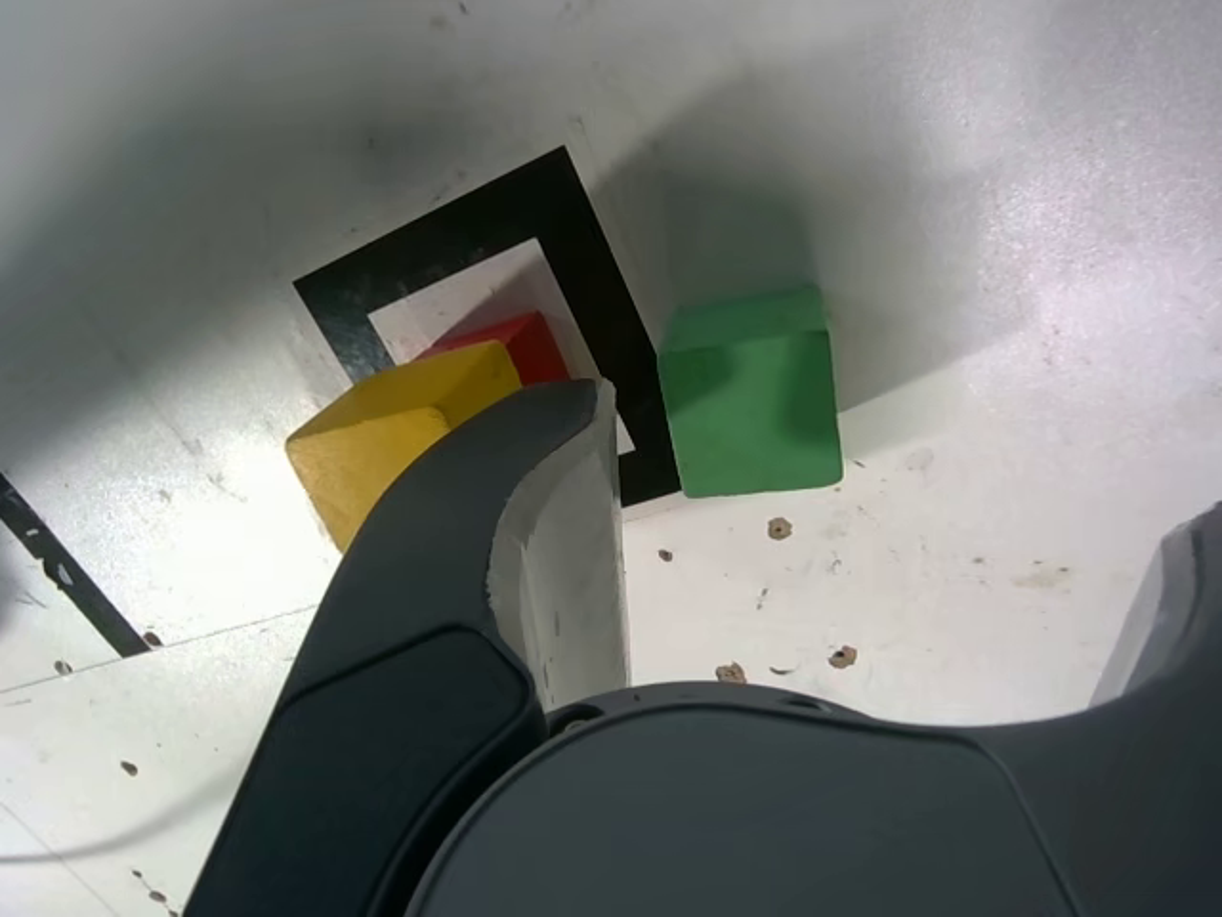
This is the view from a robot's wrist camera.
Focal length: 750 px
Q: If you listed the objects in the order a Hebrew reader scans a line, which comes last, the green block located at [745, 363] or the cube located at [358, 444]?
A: the cube
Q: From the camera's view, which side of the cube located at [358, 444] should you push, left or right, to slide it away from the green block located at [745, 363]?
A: right
